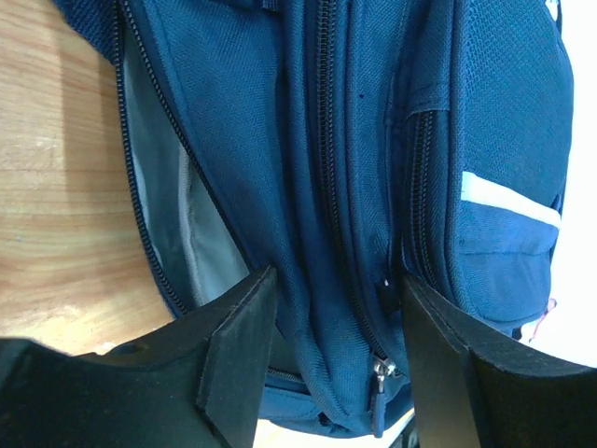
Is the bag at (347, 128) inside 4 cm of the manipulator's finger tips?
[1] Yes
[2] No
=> [2]
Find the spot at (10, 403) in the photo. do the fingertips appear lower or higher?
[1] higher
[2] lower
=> [1]
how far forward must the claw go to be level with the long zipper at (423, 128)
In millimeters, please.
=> 18 mm
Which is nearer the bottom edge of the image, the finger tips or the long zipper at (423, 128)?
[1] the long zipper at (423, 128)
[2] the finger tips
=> [2]
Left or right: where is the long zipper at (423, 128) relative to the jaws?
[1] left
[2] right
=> [2]
